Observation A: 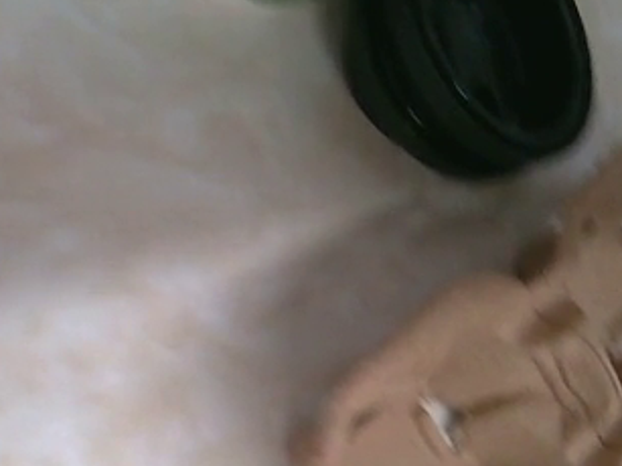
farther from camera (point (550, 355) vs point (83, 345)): point (550, 355)
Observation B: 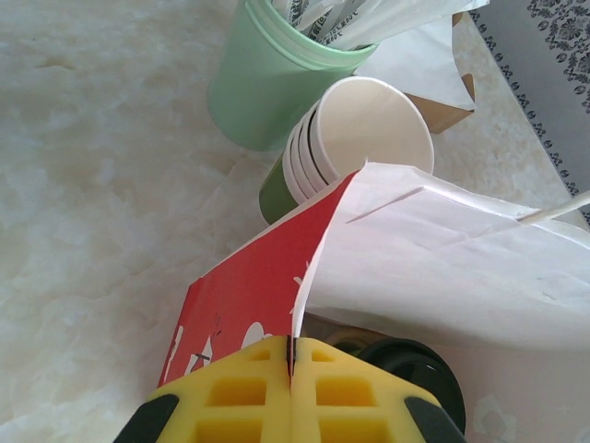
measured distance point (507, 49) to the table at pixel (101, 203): 696 mm
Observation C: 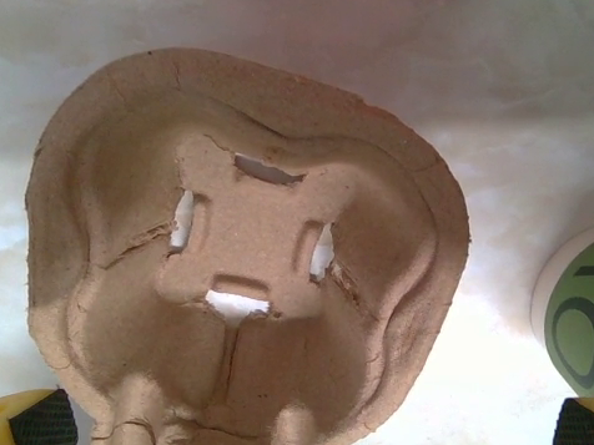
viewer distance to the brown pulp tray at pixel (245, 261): 166 mm
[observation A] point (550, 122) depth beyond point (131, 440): 53 mm
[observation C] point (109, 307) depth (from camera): 135 mm
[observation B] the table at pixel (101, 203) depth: 302 mm
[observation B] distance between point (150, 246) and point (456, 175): 389 mm
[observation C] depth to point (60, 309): 121 mm
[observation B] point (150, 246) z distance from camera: 309 mm
